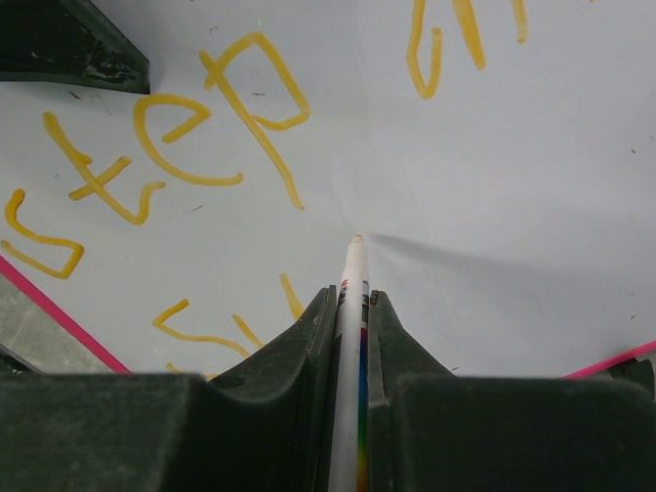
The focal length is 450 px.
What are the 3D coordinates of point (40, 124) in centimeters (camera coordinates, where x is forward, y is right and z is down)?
(17.2, -10.4, -4.4)

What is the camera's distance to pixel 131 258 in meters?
0.202

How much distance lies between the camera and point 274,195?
18.7cm

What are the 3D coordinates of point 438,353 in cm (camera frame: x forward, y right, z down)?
(23.5, 6.0, 5.8)

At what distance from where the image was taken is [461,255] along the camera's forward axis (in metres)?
0.204

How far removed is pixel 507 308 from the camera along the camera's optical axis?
0.724 feet

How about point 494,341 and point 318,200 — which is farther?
point 494,341

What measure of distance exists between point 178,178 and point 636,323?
0.800 ft

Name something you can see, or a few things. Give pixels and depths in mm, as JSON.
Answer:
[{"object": "white marker", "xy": [353, 269], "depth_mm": 154}]

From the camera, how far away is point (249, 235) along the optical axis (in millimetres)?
197

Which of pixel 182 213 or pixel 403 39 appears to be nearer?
pixel 403 39

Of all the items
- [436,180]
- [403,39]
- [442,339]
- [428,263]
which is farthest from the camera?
[442,339]

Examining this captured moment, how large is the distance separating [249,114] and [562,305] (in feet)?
0.586

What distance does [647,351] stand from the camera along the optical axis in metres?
0.240

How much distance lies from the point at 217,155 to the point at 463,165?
100 millimetres

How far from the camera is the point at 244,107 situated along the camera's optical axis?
16.9 centimetres

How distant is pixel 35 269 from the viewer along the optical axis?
0.203 meters

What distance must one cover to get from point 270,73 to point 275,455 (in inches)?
5.54
